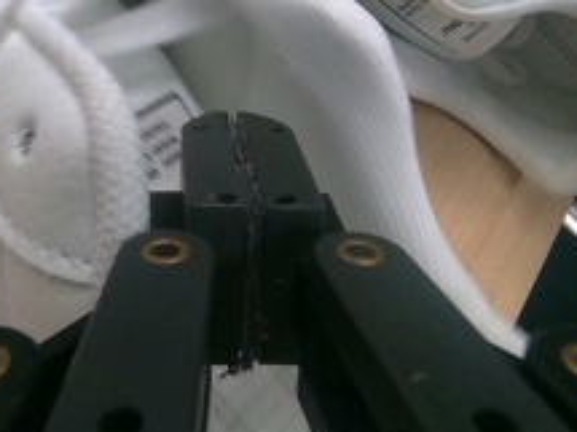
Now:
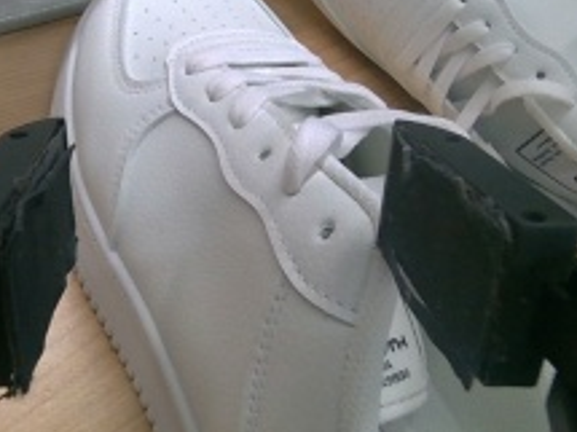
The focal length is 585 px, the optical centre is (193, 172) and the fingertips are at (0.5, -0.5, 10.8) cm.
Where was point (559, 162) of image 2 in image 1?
[426, 11]
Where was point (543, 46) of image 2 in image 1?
out of view
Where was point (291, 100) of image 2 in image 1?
out of view
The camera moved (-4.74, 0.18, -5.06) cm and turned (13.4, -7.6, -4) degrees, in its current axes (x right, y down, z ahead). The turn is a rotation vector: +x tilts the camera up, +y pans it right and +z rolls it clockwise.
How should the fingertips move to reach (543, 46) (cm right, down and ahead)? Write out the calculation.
In image 1: out of view, so can't triangulate
Depth ≈ 24.5 cm
Right of the camera = (x - centre x) × depth / focal length = (543 - 193) × 24.5 / 585 = 14.7 cm
Down from the camera = (y - centre y) × depth / focal length = (46 - 172) × 24.5 / 585 = -5.3 cm
From the fingertips = (right, down, depth) - fingertips = (14.7, -5.3, 24.5) - (0.5, -0.5, 10.8) = (14.2, -4.8, 13.7) cm
Between the fingers? no
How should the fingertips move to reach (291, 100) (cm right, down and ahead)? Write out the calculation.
In image 1: out of view, so can't triangulate
Depth ≈ 16.5 cm
Right of the camera = (x - centre x) × depth / focal length = (291 - 193) × 16.5 / 585 = 2.8 cm
Down from the camera = (y - centre y) × depth / focal length = (100 - 172) × 16.5 / 585 = -2.0 cm
From the fingertips = (right, down, depth) - fingertips = (2.8, -2.0, 16.5) - (0.5, -0.5, 10.8) = (2.3, -1.5, 5.7) cm
Between the fingers? no
